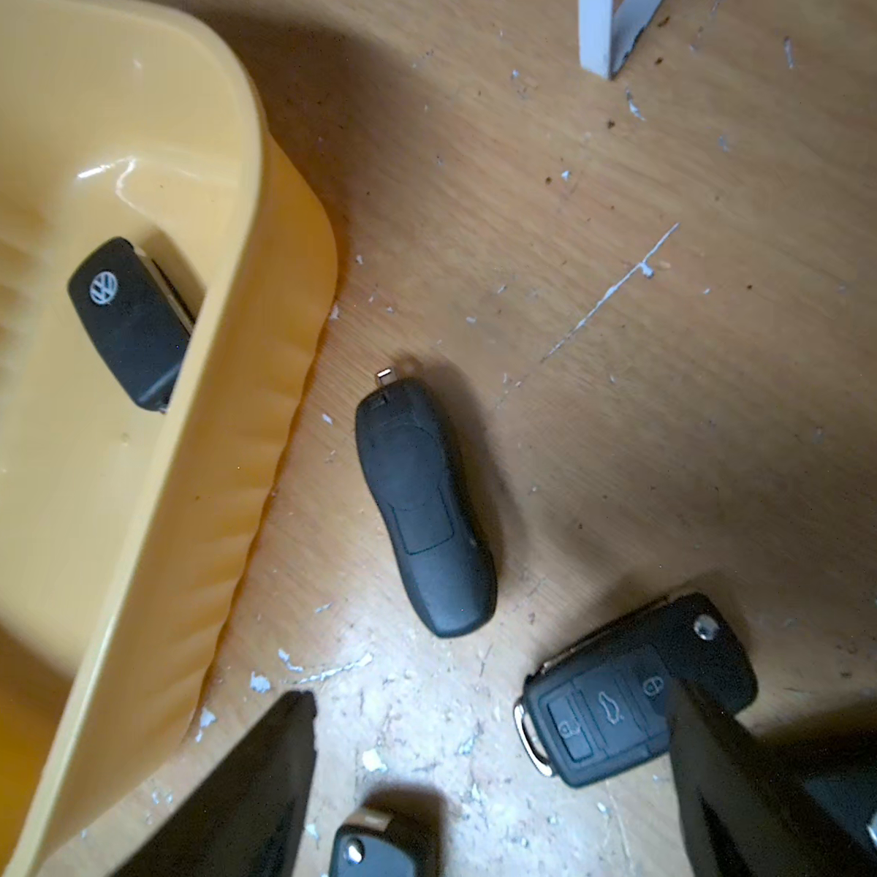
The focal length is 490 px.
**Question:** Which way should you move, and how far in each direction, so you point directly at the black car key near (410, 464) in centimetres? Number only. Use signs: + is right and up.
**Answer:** (-2.3, +1.1)

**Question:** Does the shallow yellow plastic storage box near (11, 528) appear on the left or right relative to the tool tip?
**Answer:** left

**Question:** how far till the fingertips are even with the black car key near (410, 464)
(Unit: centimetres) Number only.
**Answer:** 7.2

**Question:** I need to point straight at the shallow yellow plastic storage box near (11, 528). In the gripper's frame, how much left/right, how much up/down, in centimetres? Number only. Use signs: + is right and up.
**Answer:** (-20.5, -4.1)

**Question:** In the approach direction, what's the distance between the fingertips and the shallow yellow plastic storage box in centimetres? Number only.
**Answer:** 10.9

